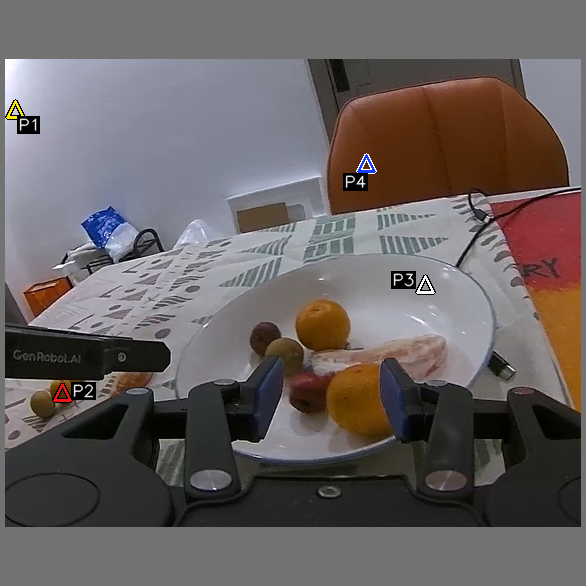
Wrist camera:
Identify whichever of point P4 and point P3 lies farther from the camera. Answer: Point P4.
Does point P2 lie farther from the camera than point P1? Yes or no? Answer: No.
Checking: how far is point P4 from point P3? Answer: 493mm.
